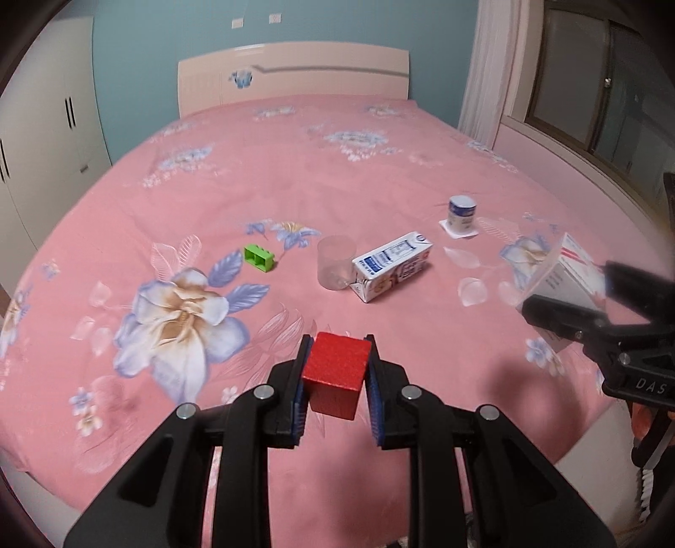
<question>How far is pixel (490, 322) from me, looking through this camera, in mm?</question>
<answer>300 mm</answer>
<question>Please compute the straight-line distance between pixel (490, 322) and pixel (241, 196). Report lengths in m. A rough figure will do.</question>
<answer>0.50 m</answer>
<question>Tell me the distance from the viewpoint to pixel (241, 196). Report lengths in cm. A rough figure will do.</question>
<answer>49 cm</answer>
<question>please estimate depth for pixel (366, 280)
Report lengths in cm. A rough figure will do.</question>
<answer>30 cm</answer>
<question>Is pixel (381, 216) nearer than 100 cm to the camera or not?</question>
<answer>Yes</answer>
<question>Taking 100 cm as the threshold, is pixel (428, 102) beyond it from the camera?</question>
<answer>Yes</answer>
